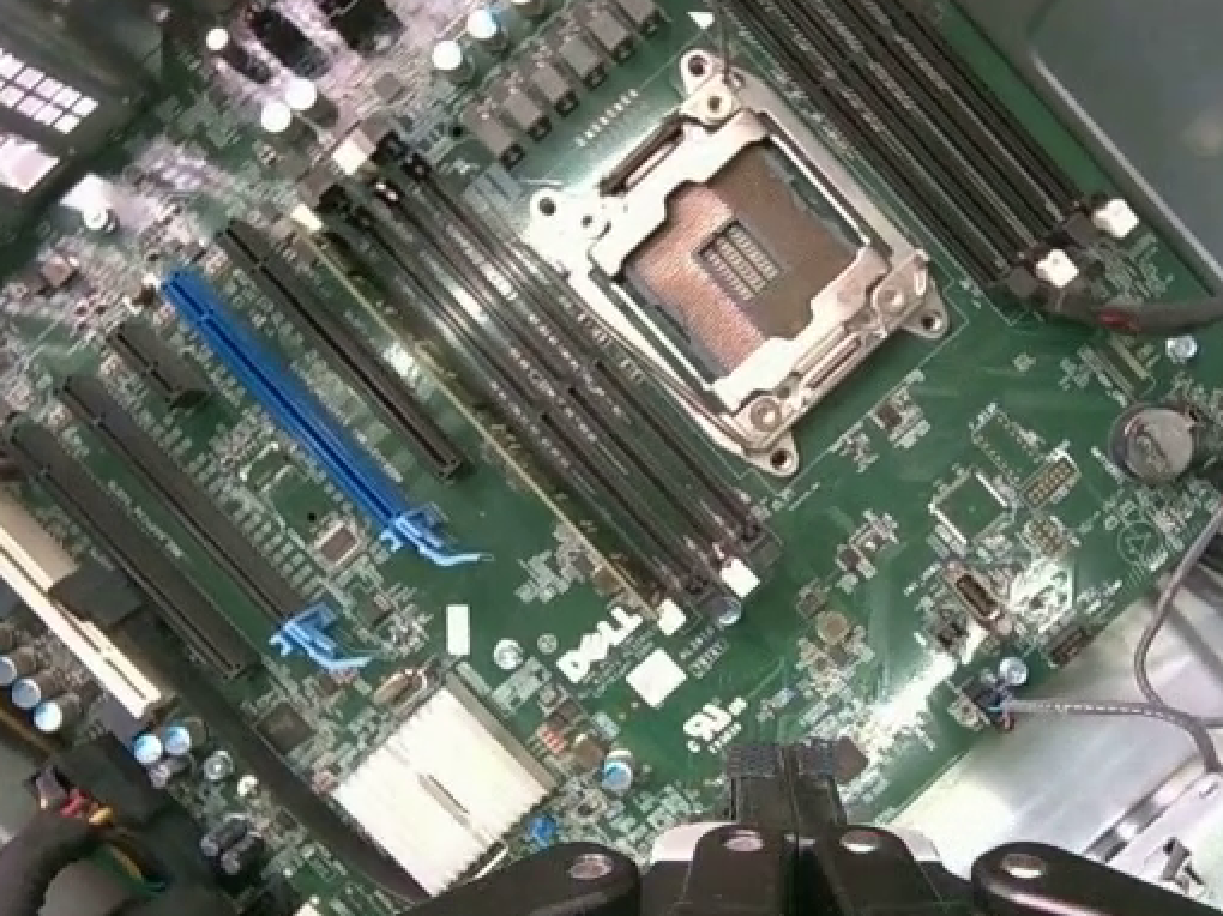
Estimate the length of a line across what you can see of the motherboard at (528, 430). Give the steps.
Real size ~ 30.7 cm
Edge pixels: (149, 773), (973, 29)
Apparent size = sqrt((973 - 149)**2 + (773 - 29)**2) = 1110 px
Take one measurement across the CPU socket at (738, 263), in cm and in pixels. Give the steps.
Real size ~ 8.3 cm
Edge pixels: (636, 152), (844, 378)
Apparent size = sqrt((844 - 636)**2 + (378 - 152)**2) = 307 px
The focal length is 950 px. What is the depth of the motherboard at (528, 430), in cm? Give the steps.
Depth = focal length * real size / apparent size = 950 * 30.7 / 1110 = 26.3 cm
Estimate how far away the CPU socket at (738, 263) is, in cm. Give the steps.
Depth = focal length * real size / apparent size = 950 * 8.3 / 307 = 25.7 cm
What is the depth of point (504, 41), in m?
0.256
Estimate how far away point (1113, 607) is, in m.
0.265
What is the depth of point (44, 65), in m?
0.224
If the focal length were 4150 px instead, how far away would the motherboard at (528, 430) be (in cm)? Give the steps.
Depth = focal length * real size / apparent size = 4150 * 30.7 / 1110 = 114.8 cm
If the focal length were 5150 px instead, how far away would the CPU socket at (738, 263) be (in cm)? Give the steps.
Depth = focal length * real size / apparent size = 5150 * 8.3 / 307 = 139.2 cm
